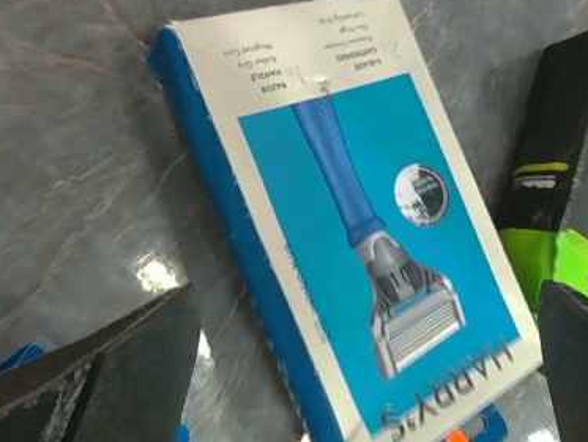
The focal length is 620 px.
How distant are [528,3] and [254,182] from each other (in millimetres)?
247

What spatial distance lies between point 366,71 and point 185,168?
0.088 m

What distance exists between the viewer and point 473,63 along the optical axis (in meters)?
0.348

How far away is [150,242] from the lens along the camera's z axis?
0.841ft

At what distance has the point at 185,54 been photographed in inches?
9.18

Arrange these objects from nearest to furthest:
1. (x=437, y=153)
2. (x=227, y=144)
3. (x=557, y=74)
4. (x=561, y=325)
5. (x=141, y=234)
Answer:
(x=561, y=325) < (x=227, y=144) < (x=141, y=234) < (x=437, y=153) < (x=557, y=74)

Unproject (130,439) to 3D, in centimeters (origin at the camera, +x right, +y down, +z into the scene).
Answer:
(-2.8, 3.8, 11.2)

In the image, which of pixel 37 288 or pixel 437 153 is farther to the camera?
pixel 437 153

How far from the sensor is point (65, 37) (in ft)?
0.816

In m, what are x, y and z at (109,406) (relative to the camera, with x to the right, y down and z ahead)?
(-0.029, 0.030, 0.104)

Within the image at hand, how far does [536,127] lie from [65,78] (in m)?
0.247

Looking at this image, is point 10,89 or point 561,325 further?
point 10,89

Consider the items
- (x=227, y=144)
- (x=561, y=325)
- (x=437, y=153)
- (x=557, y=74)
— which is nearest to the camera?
(x=561, y=325)

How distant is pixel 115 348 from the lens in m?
0.107

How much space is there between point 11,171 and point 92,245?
3.8 centimetres

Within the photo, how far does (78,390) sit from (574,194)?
274 mm

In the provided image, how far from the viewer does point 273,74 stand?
250mm

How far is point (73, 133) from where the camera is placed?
0.810 feet

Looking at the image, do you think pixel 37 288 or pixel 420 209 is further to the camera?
pixel 420 209

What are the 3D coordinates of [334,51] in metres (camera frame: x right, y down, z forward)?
(0.018, -0.073, 0.265)

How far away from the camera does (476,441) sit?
0.866ft

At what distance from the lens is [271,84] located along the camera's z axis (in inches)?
9.80

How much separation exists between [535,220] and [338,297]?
13.4 centimetres
